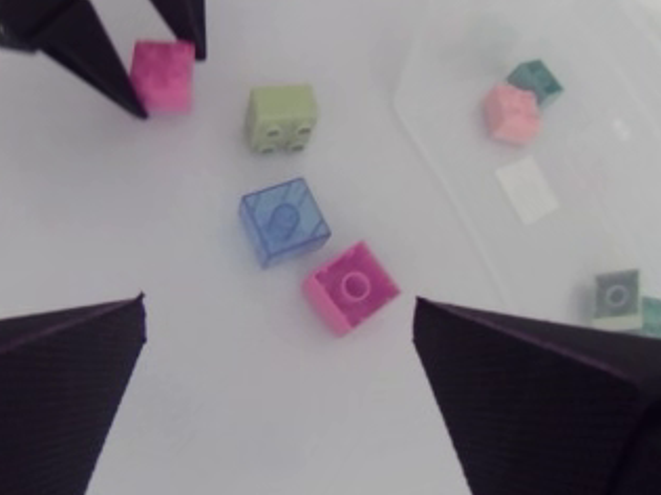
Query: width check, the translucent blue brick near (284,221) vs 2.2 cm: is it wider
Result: yes
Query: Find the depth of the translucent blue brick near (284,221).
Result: ~21.6 cm
